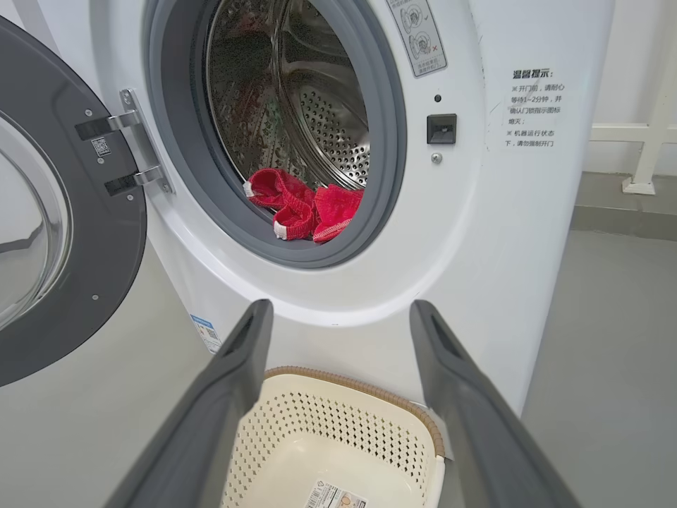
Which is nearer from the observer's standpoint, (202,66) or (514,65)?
(514,65)

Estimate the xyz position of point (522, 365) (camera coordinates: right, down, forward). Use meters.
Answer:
(0.173, 0.105, 0.329)

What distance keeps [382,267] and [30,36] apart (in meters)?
0.470

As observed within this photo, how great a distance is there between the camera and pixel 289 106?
2.133ft

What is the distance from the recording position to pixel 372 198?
332 millimetres

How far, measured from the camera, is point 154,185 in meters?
0.501

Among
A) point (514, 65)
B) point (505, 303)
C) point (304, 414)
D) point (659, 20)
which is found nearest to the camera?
point (514, 65)

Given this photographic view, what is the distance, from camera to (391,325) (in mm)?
392

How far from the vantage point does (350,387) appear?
1.580 feet

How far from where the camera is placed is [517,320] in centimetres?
30.4

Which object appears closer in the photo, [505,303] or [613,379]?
[505,303]

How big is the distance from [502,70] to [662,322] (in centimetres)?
68.8

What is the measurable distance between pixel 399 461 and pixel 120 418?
536 mm

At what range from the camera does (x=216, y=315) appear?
2.007 feet

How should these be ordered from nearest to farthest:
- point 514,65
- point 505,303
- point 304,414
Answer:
point 514,65, point 505,303, point 304,414

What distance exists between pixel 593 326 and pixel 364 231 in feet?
1.818

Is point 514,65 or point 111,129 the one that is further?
point 111,129

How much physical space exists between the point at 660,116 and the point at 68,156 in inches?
43.48

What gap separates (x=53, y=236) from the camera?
0.417 meters

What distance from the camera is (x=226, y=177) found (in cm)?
50.8

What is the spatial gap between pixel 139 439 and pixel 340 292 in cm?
47.8

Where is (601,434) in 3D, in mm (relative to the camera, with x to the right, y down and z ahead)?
(378, 259, 493)

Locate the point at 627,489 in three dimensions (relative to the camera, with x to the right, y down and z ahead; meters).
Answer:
(0.368, 0.300, 0.431)
